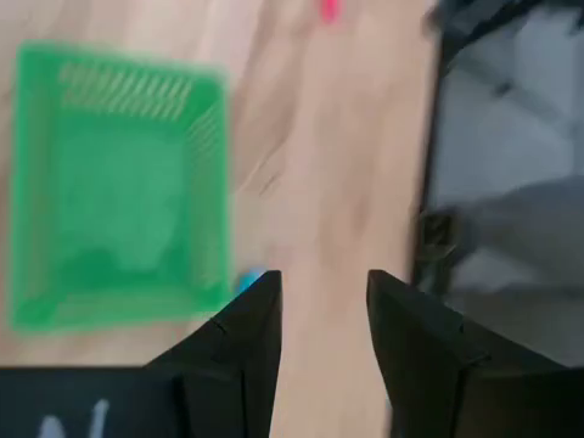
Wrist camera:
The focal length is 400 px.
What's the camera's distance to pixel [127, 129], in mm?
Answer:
about 279 mm
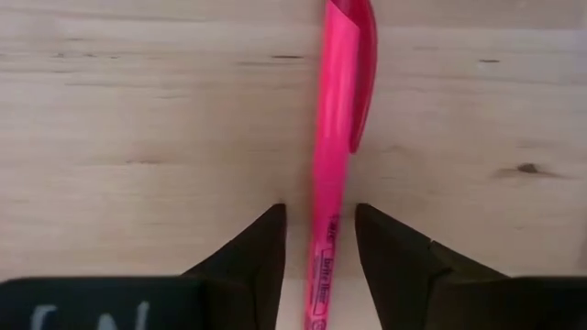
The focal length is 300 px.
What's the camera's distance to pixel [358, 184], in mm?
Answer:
about 113 mm
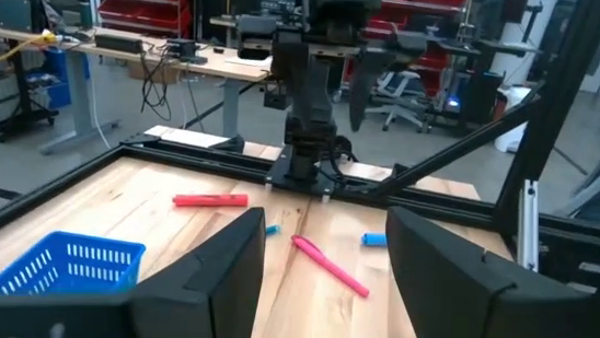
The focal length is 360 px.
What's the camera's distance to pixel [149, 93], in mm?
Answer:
about 2100 mm
